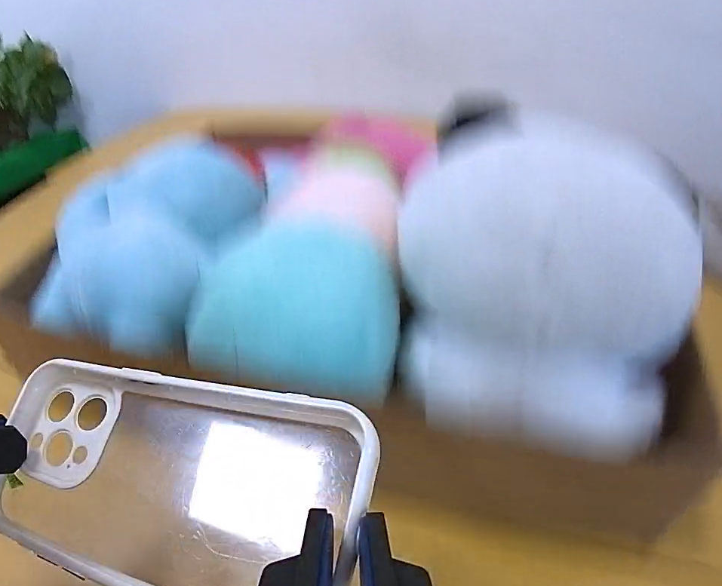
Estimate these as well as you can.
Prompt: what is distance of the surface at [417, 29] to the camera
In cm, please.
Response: Depth: 78.1 cm.

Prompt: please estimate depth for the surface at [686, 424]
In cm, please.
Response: 20.5 cm from the camera.

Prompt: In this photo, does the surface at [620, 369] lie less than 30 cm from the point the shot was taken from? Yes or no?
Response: Yes

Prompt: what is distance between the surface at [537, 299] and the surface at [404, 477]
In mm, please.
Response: Around 106 mm, point to point.

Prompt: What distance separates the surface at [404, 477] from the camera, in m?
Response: Its depth is about 0.212 m.

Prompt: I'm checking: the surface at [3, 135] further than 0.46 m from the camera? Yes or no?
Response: Yes

